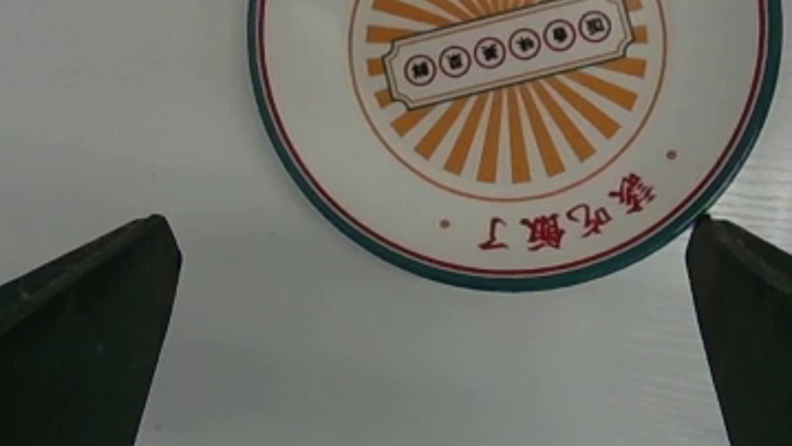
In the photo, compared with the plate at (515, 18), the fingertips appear lower.
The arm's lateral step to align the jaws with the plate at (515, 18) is 27 millimeters right.
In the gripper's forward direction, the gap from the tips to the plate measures 172 millimeters.
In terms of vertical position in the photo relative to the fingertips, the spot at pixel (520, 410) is further down.
